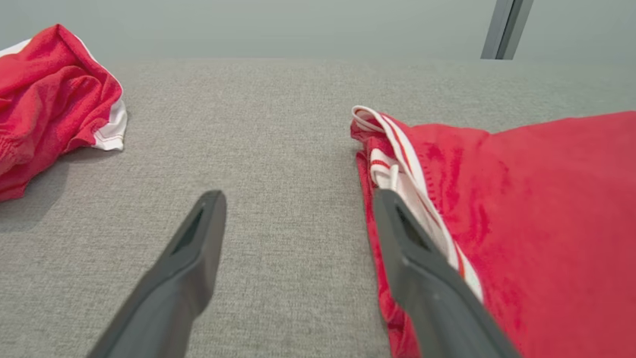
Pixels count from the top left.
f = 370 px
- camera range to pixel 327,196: 22 cm.
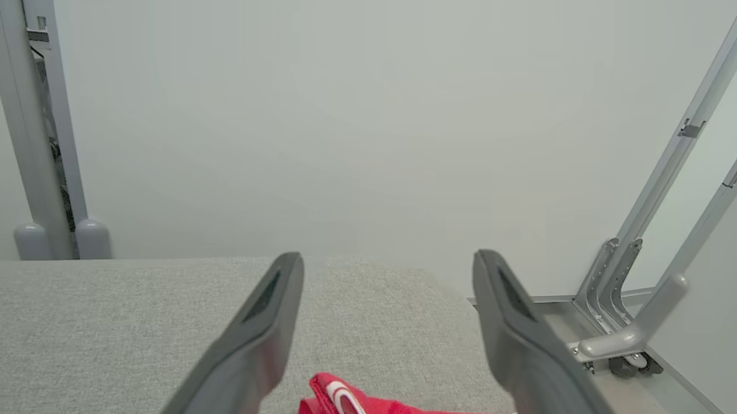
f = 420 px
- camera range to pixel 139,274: 35 cm.
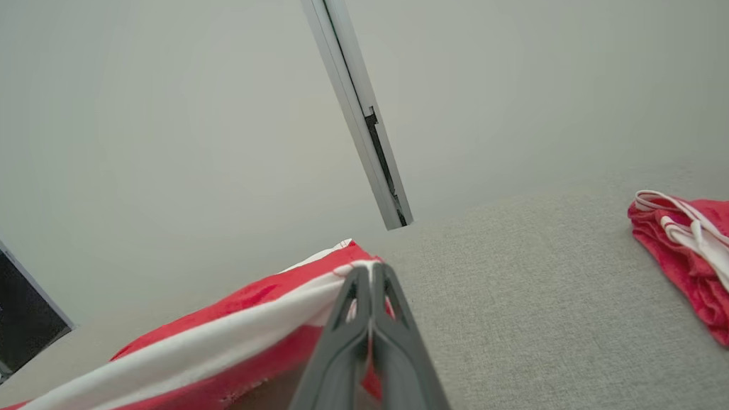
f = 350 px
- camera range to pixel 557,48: 57 cm.
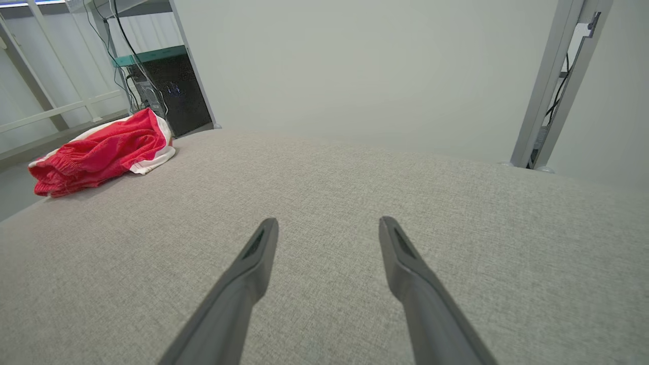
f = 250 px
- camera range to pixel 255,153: 37 cm.
